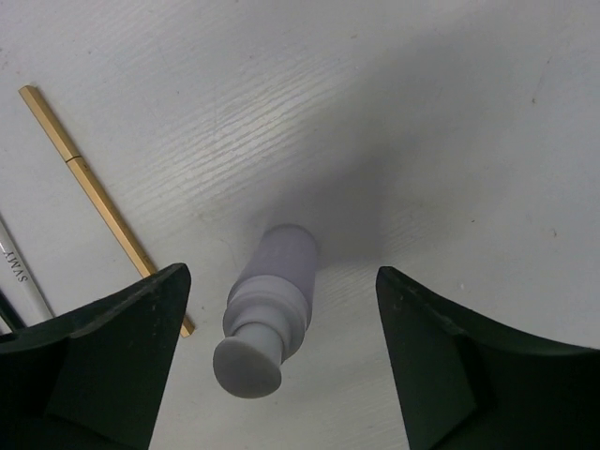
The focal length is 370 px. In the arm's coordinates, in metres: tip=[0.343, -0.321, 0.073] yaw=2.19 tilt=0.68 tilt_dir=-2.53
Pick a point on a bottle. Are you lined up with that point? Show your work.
Bottle: pixel (267, 316)
Where the gripper would land, going straight down: (282, 272)
Error right in the image: about -0.003 m
Error up in the image: about 0.001 m
Image right, in the arm's axes = (cos(yaw), sin(yaw)) = (cos(2.19), sin(2.19)) = (-0.580, 0.814)
Image up, in the arm's axes = (-sin(yaw), cos(yaw)) = (-0.814, -0.580)
Move = error right * image right + error up * image up = -0.003 * (-0.580, 0.814) + 0.001 * (-0.814, -0.580) = (0.001, -0.003) m
New position = tip + move = (0.343, -0.321) + (0.001, -0.003) = (0.344, -0.324) m
Distance to move = sqrt(0.001^2 + (-0.003)^2) = 0.003 m
Lined up (within 0.02 m)? 0.003 < 0.02, so yes
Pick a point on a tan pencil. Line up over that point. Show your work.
Tan pencil: pixel (38, 105)
Where the gripper would land, going straight down: (282, 272)
Error right in the image: about -0.122 m
Error up in the image: about 0.071 m
Image right, in the arm's axes = (cos(yaw), sin(yaw)) = (cos(2.19), sin(2.19)) = (-0.580, 0.814)
Image up, in the arm's axes = (-sin(yaw), cos(yaw)) = (-0.814, -0.580)
Move = error right * image right + error up * image up = -0.122 * (-0.580, 0.814) + 0.071 * (-0.814, -0.580) = (0.013, -0.140) m
New position = tip + move = (0.343, -0.321) + (0.013, -0.140) = (0.356, -0.461) m
Distance to move = sqrt(0.013^2 + (-0.140)^2) = 0.141 m
Lined up before the move (within 0.02 m)? 0.141 >= 0.02, so no
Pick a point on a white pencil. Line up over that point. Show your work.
White pencil: pixel (38, 305)
Where the gripper would land, going straight down: (282, 272)
Error right in the image: about -0.144 m
Error up in the image: about -0.039 m
Image right, in the arm's axes = (cos(yaw), sin(yaw)) = (cos(2.19), sin(2.19)) = (-0.580, 0.814)
Image up, in the arm's axes = (-sin(yaw), cos(yaw)) = (-0.814, -0.580)
Move = error right * image right + error up * image up = -0.144 * (-0.580, 0.814) + (-0.039) * (-0.814, -0.580) = (0.115, -0.095) m
New position = tip + move = (0.343, -0.321) + (0.115, -0.095) = (0.458, -0.416) m
Distance to move = sqrt(0.115^2 + (-0.095)^2) = 0.149 m
Lined up before the move (within 0.02 m)? 0.149 >= 0.02, so no
